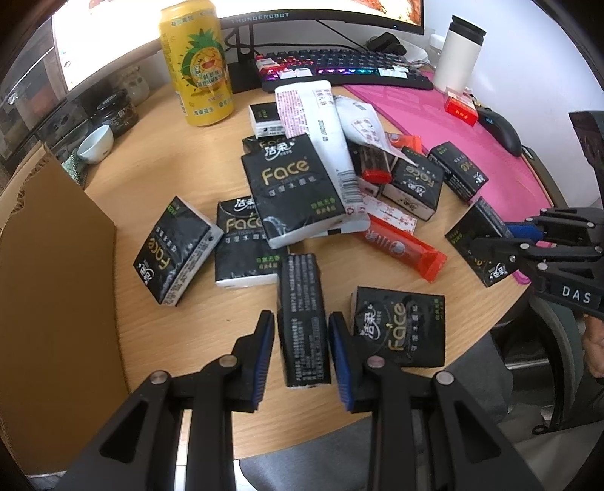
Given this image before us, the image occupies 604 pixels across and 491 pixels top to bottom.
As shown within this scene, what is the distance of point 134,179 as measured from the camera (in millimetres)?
191

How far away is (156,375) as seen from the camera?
0.061m

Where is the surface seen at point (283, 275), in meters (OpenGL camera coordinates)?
(-0.009, -0.010, -0.117)

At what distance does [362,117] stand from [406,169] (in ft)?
0.177

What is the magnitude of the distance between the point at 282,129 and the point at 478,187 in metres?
0.182

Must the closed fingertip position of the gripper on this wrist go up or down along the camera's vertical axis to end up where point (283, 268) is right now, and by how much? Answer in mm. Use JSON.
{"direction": "up", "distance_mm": 28}

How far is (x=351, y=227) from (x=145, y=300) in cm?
15.4

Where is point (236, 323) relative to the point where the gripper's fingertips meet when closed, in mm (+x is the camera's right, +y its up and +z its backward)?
(-39, -8, -5)

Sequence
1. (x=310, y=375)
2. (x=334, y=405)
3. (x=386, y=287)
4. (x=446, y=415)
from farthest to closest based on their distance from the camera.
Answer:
1. (x=386, y=287)
2. (x=334, y=405)
3. (x=310, y=375)
4. (x=446, y=415)

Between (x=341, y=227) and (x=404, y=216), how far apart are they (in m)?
0.058

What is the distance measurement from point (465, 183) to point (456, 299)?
0.104m

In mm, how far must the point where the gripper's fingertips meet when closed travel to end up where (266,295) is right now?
26

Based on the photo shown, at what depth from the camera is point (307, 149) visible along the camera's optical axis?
13.4 centimetres

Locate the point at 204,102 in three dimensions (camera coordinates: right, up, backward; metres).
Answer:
(-0.102, 0.160, -0.191)

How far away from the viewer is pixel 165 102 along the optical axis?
0.263 meters

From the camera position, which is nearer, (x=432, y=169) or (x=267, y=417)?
(x=267, y=417)

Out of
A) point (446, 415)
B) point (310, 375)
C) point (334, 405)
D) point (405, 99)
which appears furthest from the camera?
point (405, 99)

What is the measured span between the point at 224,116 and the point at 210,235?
6.66 inches

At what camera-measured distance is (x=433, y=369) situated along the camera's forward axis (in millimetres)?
119

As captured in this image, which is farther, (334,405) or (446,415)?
(334,405)

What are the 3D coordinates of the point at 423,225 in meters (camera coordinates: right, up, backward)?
(0.096, 0.023, -0.163)

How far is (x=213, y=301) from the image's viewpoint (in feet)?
0.462

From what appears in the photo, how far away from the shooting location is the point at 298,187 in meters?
0.128

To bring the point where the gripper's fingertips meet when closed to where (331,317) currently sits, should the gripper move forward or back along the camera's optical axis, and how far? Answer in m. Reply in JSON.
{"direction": "back", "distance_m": 0.021}

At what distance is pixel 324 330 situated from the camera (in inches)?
4.10

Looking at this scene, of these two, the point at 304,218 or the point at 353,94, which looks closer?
the point at 304,218

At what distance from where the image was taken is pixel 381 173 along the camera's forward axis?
156mm
